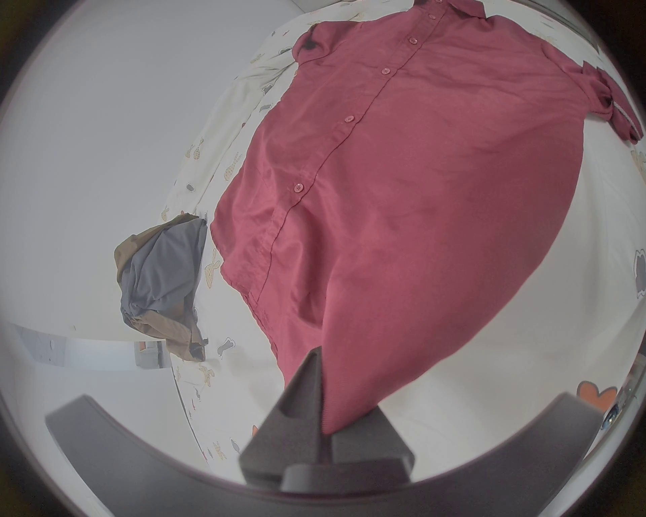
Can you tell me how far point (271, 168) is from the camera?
23.7 centimetres

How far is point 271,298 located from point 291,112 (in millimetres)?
303

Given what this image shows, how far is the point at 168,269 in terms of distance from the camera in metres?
0.340

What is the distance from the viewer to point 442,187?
10.6cm

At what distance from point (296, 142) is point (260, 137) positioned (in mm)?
131

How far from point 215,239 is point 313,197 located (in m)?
0.222

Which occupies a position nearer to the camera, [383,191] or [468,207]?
[468,207]

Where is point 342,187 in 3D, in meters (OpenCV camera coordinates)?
(0.019, -0.071, 0.164)

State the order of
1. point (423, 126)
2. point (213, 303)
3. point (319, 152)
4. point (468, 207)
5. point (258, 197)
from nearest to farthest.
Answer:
point (468, 207)
point (423, 126)
point (319, 152)
point (258, 197)
point (213, 303)

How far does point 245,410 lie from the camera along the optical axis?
21.7 cm

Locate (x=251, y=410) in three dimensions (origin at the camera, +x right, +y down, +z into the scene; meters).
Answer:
(-0.111, 0.236, 0.208)

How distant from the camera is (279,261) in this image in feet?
0.627

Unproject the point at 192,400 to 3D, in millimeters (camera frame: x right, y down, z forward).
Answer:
(-442, 475, 401)

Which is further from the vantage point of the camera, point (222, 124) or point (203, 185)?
point (203, 185)

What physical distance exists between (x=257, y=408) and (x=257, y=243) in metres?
0.244

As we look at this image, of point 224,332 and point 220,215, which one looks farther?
point 220,215

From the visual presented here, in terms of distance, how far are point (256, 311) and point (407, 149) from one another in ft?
0.816

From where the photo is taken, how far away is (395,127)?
139 mm

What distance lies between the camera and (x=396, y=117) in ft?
0.455

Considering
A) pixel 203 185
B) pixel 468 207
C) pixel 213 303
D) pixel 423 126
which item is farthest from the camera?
pixel 203 185

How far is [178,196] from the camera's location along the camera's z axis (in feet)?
1.977

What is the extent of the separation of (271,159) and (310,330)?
24.5 cm

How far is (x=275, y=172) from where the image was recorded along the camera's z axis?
0.752ft
